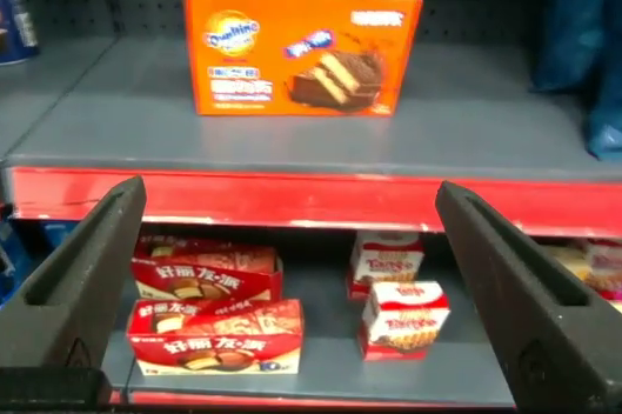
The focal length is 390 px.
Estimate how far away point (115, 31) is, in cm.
50.3
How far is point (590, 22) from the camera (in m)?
0.354
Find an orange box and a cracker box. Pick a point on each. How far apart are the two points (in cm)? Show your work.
Orange box: at (300, 53), depth ≈ 30.7 cm
Cracker box: at (201, 336), depth ≈ 50.5 cm
Offset across the image ≈ 31.6 cm
Depth offset = 50.5 − 30.7 = 19.8 cm
Total distance = √(offset across the image² + depth offset²) = √(31.6² + 19.8²) = 37.3 cm
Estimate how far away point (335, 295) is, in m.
0.664
